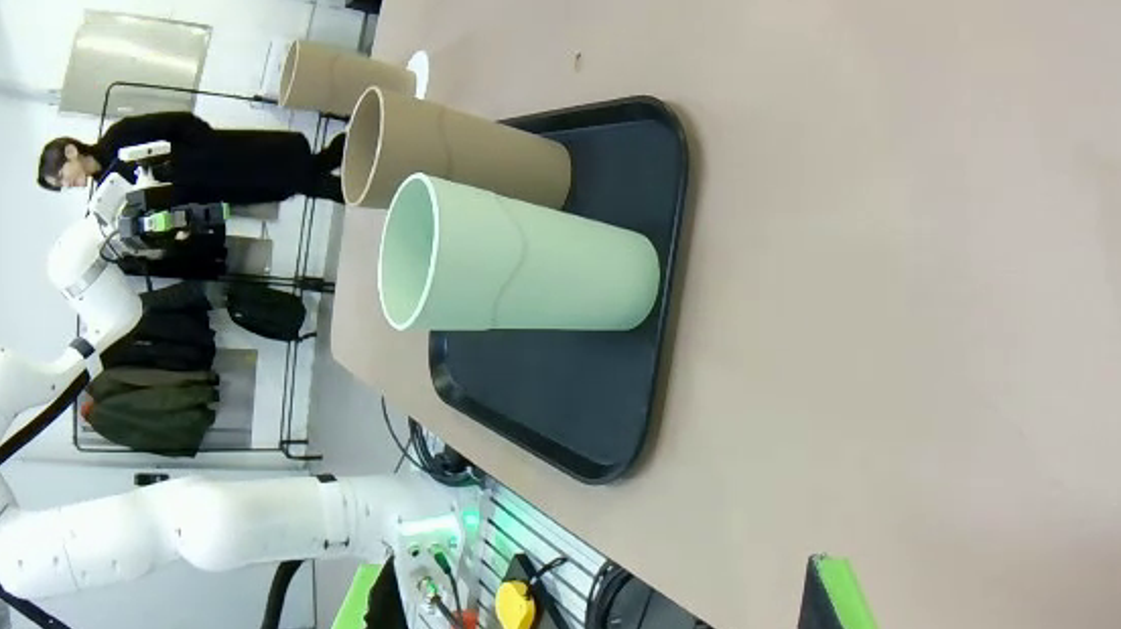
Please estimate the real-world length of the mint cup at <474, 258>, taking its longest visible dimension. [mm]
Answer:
about 170mm
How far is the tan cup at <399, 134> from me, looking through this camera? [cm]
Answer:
about 45.8cm
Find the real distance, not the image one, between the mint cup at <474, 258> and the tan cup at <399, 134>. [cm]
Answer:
about 14.2cm
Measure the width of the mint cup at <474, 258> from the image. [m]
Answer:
about 0.072m
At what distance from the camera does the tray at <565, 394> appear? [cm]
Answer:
about 54.8cm
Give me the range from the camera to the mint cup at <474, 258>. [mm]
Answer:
about 377mm
